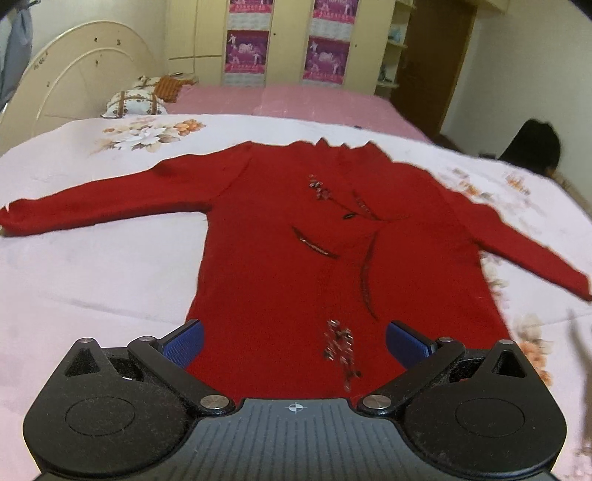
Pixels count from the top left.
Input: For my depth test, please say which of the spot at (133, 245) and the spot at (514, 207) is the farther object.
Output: spot at (514, 207)
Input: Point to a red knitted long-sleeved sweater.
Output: (315, 237)
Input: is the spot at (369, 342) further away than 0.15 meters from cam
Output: Yes
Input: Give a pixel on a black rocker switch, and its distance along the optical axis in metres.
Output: Not visible
